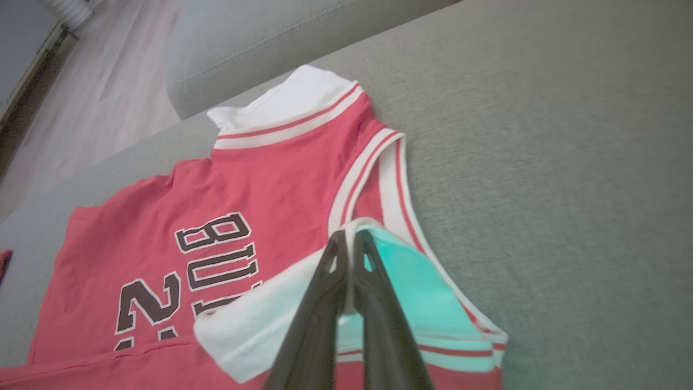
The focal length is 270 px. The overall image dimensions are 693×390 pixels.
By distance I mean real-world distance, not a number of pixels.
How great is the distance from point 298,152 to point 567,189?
0.20 metres

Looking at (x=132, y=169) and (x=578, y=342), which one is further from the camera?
(x=132, y=169)

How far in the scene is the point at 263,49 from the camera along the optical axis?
46.2 centimetres

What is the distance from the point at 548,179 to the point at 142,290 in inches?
13.30

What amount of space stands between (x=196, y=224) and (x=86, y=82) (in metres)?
2.35

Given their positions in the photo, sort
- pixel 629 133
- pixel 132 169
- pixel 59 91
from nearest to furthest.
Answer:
pixel 629 133 < pixel 132 169 < pixel 59 91

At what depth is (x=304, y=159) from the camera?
9.19 inches

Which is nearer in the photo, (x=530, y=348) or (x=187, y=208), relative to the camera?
(x=530, y=348)

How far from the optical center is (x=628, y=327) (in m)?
0.13

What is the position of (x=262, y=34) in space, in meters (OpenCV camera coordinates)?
(-0.145, -0.317, 0.456)

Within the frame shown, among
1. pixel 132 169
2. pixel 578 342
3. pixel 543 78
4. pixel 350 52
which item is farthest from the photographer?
pixel 132 169

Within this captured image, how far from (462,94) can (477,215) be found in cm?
11.1

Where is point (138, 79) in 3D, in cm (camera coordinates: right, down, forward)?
(-112.6, -74.2, 140.3)

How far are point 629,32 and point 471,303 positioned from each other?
26.3cm

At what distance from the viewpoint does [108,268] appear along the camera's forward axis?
266 mm

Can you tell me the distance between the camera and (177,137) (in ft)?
1.12

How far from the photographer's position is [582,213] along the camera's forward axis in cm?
16.0

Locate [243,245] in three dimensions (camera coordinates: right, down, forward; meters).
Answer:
(-0.084, 0.023, 0.217)

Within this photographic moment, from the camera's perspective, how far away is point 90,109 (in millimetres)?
1480

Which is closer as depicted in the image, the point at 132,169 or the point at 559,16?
the point at 559,16

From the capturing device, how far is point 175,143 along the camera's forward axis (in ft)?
1.11

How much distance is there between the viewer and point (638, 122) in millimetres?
171

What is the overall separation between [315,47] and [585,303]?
0.50m
